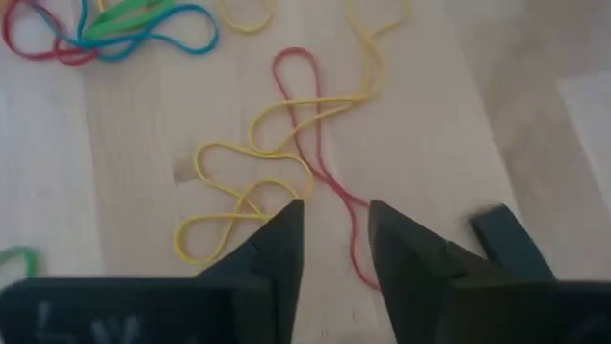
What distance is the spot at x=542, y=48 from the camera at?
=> Approx. 193 mm
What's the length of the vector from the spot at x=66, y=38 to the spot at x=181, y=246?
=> Approx. 150 mm
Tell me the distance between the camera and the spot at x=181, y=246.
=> Approx. 172 mm
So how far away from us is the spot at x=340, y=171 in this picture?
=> Approx. 179 mm
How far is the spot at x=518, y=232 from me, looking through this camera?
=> Approx. 161 mm
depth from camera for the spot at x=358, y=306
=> Approx. 166 mm
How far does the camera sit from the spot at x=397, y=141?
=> Approx. 183 mm
